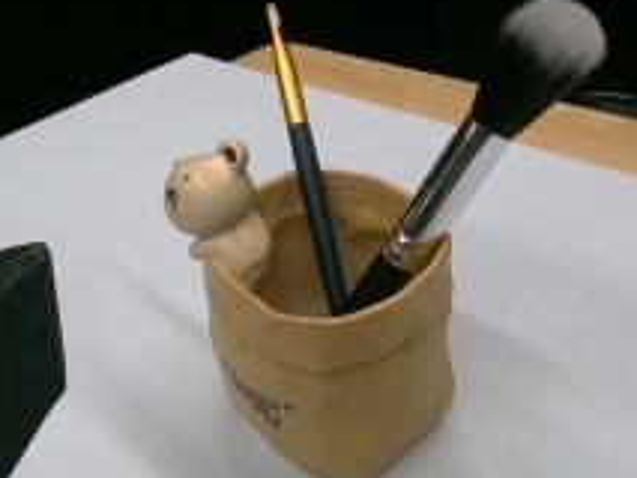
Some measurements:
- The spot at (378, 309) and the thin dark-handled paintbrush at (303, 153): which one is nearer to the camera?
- The spot at (378, 309).
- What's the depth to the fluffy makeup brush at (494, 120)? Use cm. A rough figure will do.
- 16cm.
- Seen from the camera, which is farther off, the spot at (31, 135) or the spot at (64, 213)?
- The spot at (31, 135).
